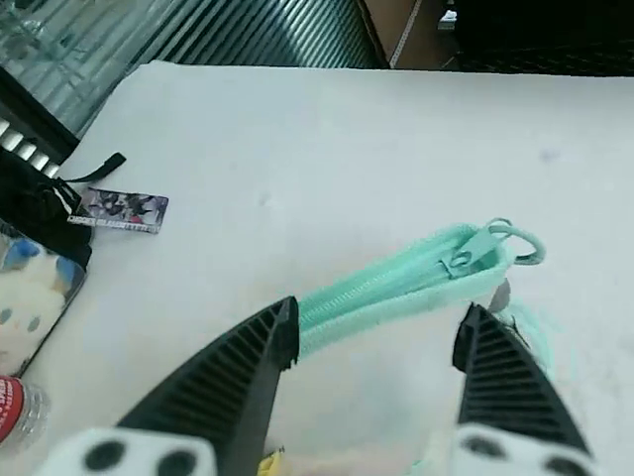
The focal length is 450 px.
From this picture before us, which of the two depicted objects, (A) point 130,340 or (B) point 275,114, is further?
(B) point 275,114

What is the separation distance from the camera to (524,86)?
459 millimetres

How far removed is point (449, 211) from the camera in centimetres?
40.9

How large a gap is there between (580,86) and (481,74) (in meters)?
0.098

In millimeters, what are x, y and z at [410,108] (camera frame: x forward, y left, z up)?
(495, -92, 143)

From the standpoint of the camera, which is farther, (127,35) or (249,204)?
(127,35)

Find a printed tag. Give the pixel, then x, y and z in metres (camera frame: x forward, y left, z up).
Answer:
(120, 208), at (0.524, 0.242, 0.035)

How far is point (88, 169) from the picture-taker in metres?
0.643

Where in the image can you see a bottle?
[15, 411]

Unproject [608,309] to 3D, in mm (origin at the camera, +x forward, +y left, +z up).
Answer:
(322, -202, -51)

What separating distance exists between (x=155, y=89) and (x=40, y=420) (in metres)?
0.488

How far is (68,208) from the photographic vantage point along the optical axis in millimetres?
501

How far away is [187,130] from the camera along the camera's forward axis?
61.3 cm

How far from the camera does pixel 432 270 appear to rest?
0.164m

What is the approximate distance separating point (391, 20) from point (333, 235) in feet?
2.865

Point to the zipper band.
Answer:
(396,283)

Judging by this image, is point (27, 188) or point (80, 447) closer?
point (80, 447)

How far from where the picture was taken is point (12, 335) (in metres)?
0.439

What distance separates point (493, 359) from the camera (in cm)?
10.6

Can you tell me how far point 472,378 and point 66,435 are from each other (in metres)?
0.454
